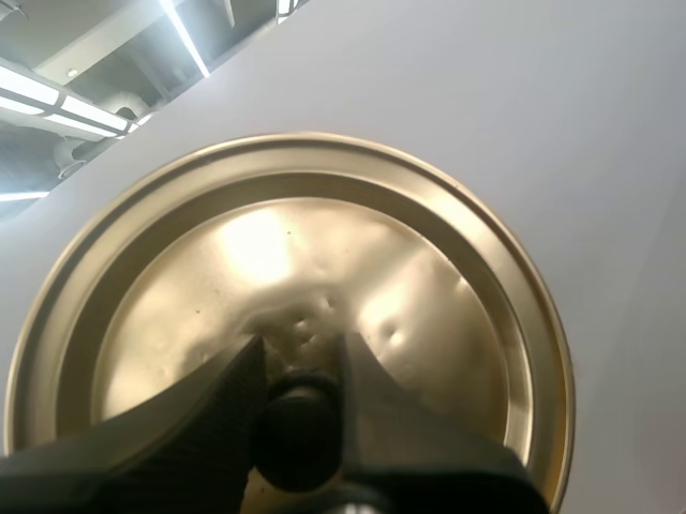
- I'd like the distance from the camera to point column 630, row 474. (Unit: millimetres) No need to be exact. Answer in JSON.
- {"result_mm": 534}
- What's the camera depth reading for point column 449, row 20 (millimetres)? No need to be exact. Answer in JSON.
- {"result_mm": 390}
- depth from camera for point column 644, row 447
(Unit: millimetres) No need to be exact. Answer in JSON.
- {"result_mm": 530}
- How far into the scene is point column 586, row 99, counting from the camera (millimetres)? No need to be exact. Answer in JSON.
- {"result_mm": 433}
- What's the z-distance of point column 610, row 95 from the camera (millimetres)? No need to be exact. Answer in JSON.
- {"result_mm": 437}
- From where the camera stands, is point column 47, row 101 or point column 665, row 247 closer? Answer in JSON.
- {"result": "point column 665, row 247"}
